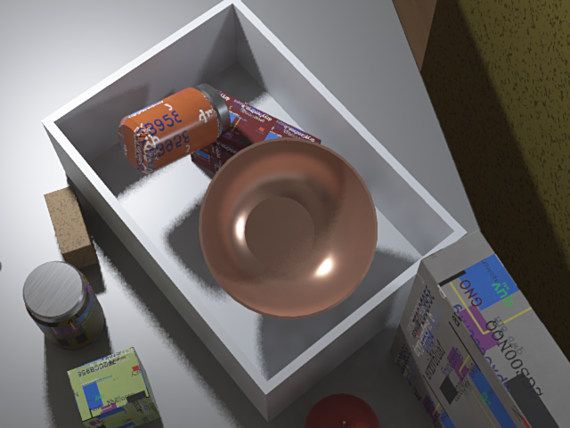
### From end to end, how long is the jar located at (174,127) in m?
0.118 m

### 0.03 m wide hole, the jar located at (174,127) pass or not
Answer yes or no.
no

### At what distance from the camera does the box located at (114,391) appear in m?
0.927 m

### how far the box located at (114,391) from the jar located at (174,127)
Report lengths in m.
0.271 m

